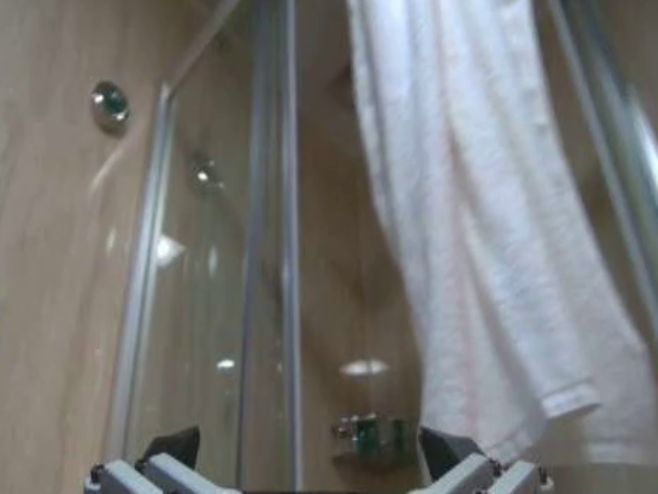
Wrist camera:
Need depth of the spot at <221, 2> from the camera. (in cm) Round it. Format: JSON
=> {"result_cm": 109}
Could you tell me how far apart the spot at <221, 2> and the spot at <263, 376> really are (cm)? Round it. Format: JSON
=> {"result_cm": 74}
What depth would a depth sensor at the camera report for the spot at <179, 215> (cm)? Round it. Format: JSON
=> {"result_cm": 106}
